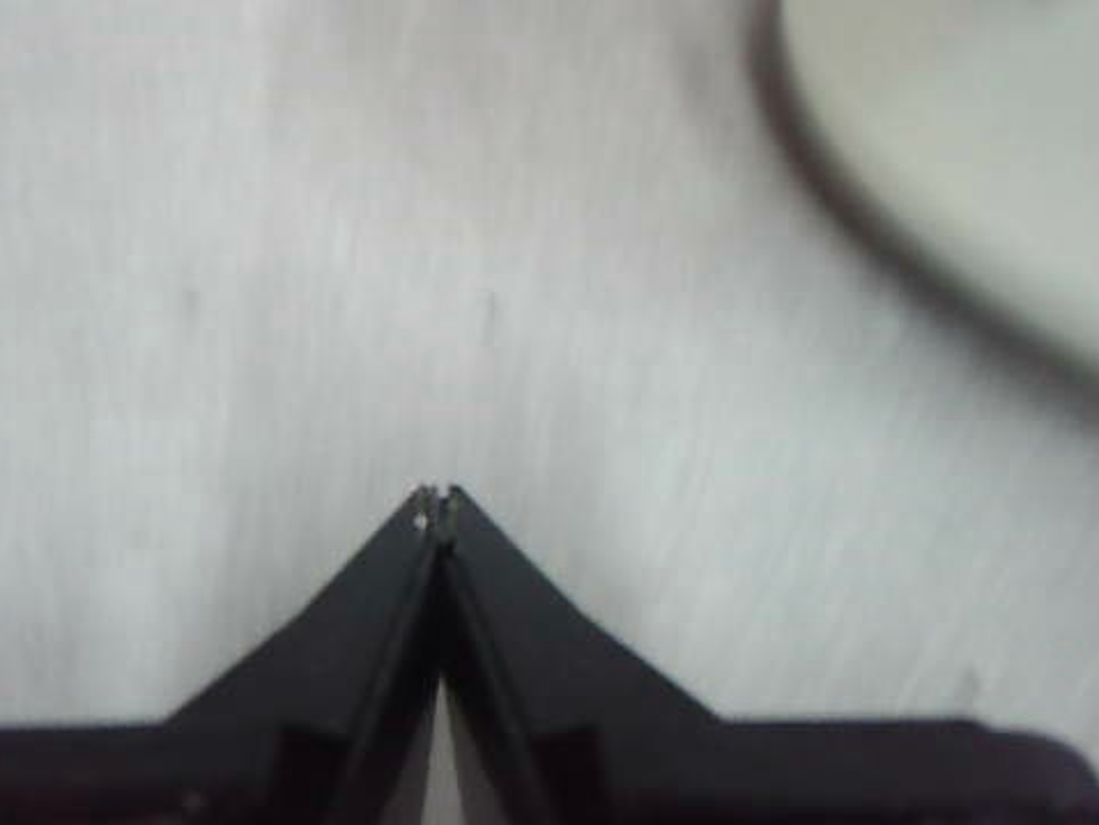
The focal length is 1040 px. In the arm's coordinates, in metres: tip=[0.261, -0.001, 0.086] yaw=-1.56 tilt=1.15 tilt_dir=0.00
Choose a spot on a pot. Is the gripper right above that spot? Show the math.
Pot: pixel (973, 60)
Going straight down, the gripper lands at: (430, 764)
Gap right in the image ≈ 0.105 m
Gap up in the image ≈ 0.106 m
Image right, in the arm's axes = (cos(yaw), sin(yaw)) = (cos(-1.56), sin(-1.56)) = (0.011, -1.000)
Image up, in the arm's axes = (-sin(yaw), cos(yaw)) = (1.000, 0.011)
Move = gap right × image right + gap up × image up = 0.105 × (0.011, -1.000) + 0.106 × (1.000, 0.011) = (0.107, -0.104) m
Target = tip + move = (0.261, -0.001) + (0.107, -0.104) = (0.368, -0.105) m
Length of the move = √(0.107² + (-0.104)²) = 0.149 m
Lined up (within 0.02 m)? 0.149 ≥ 0.02, so no
